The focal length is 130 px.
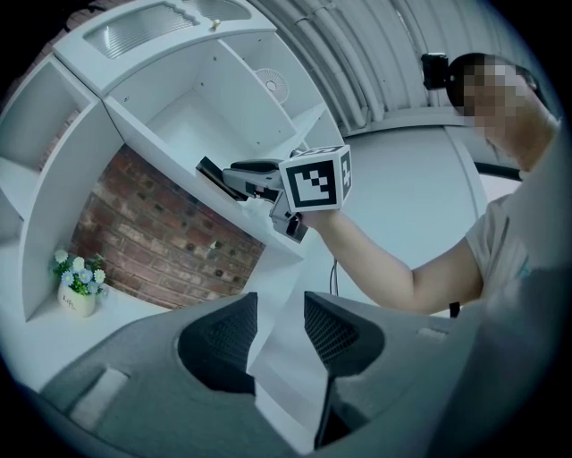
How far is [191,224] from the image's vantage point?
18.63 inches

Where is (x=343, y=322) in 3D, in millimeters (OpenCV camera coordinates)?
(33, 54, 63)

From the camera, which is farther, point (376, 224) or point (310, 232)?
point (376, 224)

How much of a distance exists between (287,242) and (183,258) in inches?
16.70

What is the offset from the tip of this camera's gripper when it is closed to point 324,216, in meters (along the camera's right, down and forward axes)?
(0.055, -0.070, 0.094)

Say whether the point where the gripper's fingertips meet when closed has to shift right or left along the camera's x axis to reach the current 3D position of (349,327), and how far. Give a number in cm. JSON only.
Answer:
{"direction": "right", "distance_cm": 2.7}

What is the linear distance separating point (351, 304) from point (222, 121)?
2.174ft

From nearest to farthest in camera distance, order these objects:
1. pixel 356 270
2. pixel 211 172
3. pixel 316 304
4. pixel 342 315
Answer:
pixel 342 315
pixel 316 304
pixel 356 270
pixel 211 172

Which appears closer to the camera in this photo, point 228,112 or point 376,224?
point 228,112

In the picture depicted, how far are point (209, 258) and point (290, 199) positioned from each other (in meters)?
0.530

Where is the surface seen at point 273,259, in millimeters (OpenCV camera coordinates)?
(-51, 150, 597)

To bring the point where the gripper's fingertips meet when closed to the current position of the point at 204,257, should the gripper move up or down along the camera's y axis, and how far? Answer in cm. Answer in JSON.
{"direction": "down", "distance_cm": 7.7}

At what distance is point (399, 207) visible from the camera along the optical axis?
2.155 ft

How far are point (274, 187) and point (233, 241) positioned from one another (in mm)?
513

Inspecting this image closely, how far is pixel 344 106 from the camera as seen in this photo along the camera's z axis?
36.34 inches

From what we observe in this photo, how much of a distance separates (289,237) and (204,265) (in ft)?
1.563

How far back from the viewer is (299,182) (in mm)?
147

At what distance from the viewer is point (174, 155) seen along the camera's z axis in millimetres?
190

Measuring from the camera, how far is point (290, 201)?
16.5 cm

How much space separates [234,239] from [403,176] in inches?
44.74

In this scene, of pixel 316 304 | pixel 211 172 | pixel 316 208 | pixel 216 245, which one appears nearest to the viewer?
pixel 316 304

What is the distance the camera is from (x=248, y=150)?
529 millimetres

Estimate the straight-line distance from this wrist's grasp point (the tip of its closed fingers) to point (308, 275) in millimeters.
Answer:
747

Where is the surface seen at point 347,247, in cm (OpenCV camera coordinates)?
(9.9, 3.3, 20.0)

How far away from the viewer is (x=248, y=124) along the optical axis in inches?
16.86

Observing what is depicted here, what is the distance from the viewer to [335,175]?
13.1 cm
